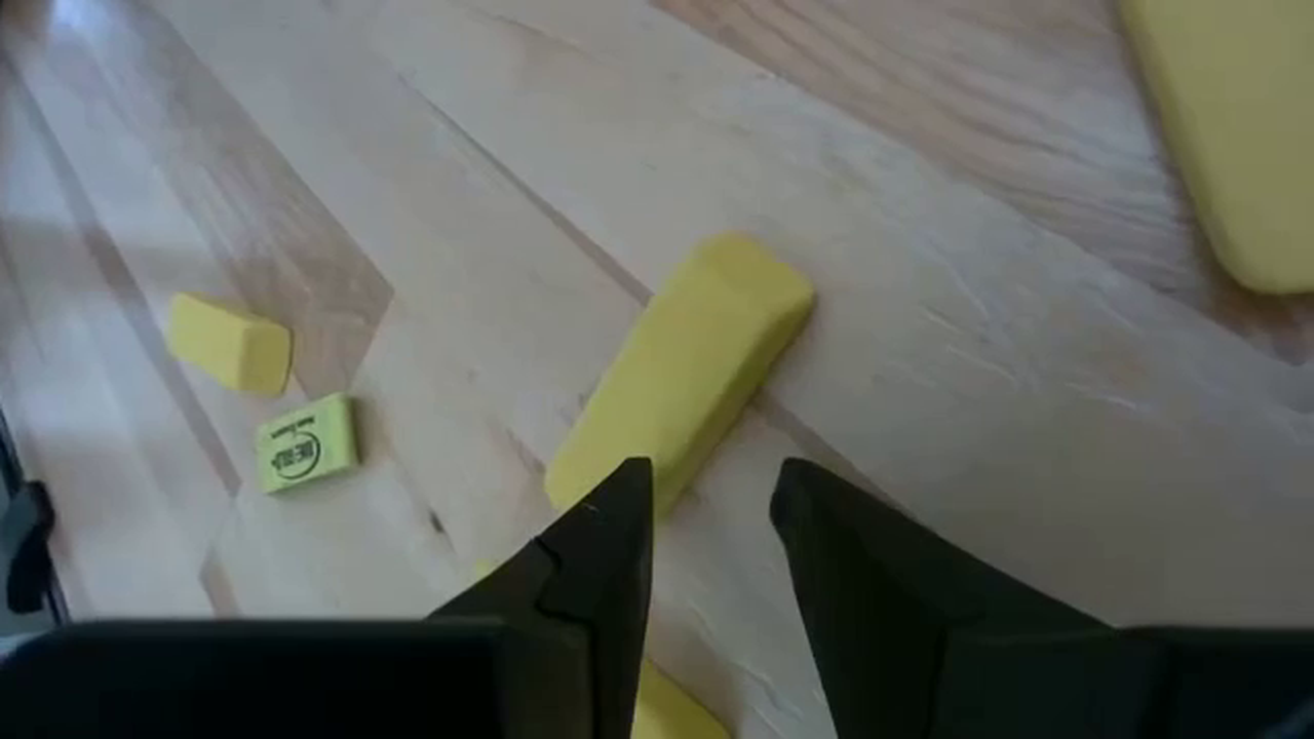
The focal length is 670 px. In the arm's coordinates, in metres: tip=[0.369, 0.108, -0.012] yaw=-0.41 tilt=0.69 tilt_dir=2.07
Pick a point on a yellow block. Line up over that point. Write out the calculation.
Yellow block: at (682, 368)
Going straight down, the gripper lands at: (743, 480)
Offset right in the image ≈ -0.006 m
Offset up in the image ≈ 0.019 m
Image right, in the arm's axes = (cos(yaw), sin(yaw)) = (cos(-0.41), sin(-0.41)) = (0.917, -0.399)
Image up, in the arm's axes = (-sin(yaw), cos(yaw)) = (0.399, 0.917)
Move = offset right · image right + offset up · image up = -0.006 · (0.917, -0.399) + 0.019 · (0.399, 0.917) = (0.002, 0.020) m
Target = tip + move = (0.369, 0.108) + (0.002, 0.020) = (0.371, 0.128) m
Length of the move = √(0.002² + 0.020²) = 0.02010 m
Lined up before the move (within 0.02 m)? 0.02010 ≥ 0.02, so no
